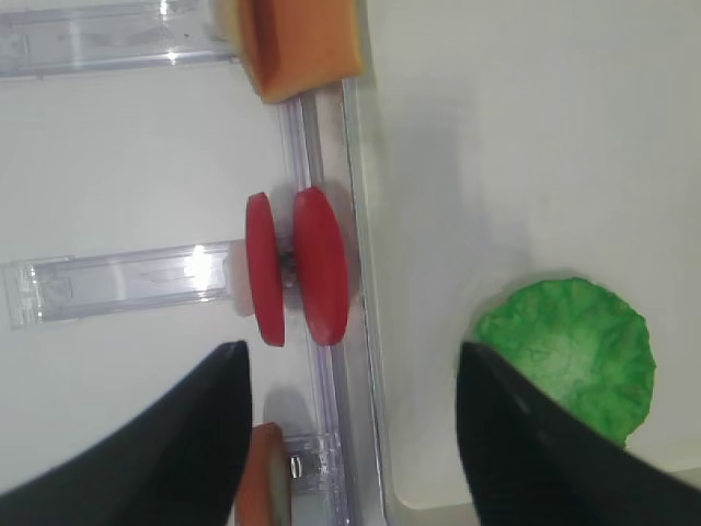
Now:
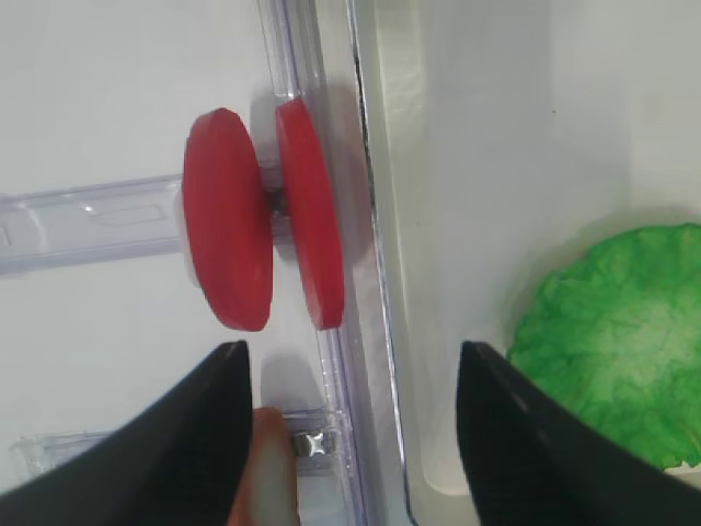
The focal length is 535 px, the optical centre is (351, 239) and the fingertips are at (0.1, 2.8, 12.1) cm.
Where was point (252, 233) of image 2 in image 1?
[276, 279]
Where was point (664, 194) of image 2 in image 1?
[557, 259]
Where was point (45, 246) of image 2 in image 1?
[103, 297]
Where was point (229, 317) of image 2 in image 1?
[269, 338]
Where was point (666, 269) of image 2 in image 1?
[563, 310]
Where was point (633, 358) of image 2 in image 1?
[548, 378]
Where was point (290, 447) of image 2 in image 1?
[288, 465]
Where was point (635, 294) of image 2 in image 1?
[545, 329]
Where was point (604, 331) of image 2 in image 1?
[525, 357]
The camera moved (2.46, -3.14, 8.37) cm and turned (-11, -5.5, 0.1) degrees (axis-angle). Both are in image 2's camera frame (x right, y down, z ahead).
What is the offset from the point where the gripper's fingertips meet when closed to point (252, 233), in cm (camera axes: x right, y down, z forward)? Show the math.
Match in image 1: (276, 279)
Lens distortion: small
Corrected for the turn = (276, 279) rotated by (11, 5.5, -0.1) degrees = (328, 176)
Disparity in x = 328 - 252 = 76 px
Pixels from centre = 328 - 351 = -23 px
Depth = (focal length · move right - pixels from centre · move ahead) / disparity = (535 · 2.46 - (-23) · 8.37) / 76 = (1316.1 - (-192.51)) / 76 = 1508.61 / 76 = 19.9 cm
Right of the camera = (x - centre x) · depth / focal length = (252 - 351) · 19.9 / 535 = -3.7 cm
Down from the camera = (y - centre y) · depth / focal length = (233 - 239) · 19.9 / 535 = -0.2 cm
From the fingertips = (right, down, depth) - fingertips = (-3.7, -0.2, 19.9) - (0.1, 2.8, 12.1) = (-3.8, -3.0, 7.8) cm
Between the fingers? no
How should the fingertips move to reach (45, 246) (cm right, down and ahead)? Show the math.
Match in image 1: (103, 297)
Lens distortion: small
Corrected for the turn = (103, 297) rotated by (11, 5.5, -0.1) degrees = (164, 194)
Disparity in x = 164 - 45 = 119 px
Pixels from centre = 164 - 351 = -187 px
Depth = (focal length · move right - pixels from centre · move ahead) / disparity = (535 · 2.46 - (-187) · 8.37) / 119 = (1316.1 - (-1565.19)) / 119 = 2881.29 / 119 = 24.2 cm
Right of the camera ≈ -13.6 cm
Down from the camera ≈ 0.3 cm
From the fingertips = (right, down, depth) - fingertips = (-13.6, 0.3, 24.2) - (0.1, 2.8, 12.1) = (-13.7, -2.5, 12.1) cm
Between the fingers? no
